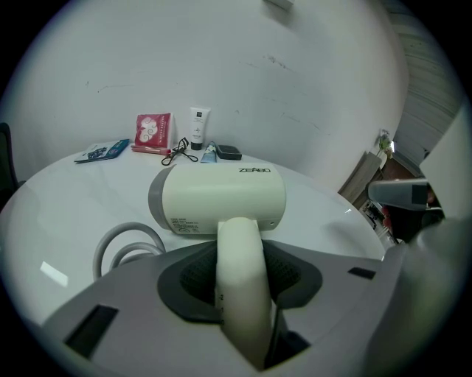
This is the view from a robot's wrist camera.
<question>the barrel how wide
Reply in plain English.</question>
<answer>Side to side, the width of the barrel is about 0.053 m.</answer>
<question>Find the distance between the barrel and the camera. Reply in plain English.</question>
<answer>The distance from the camera to the barrel comes out to 0.091 m.</answer>
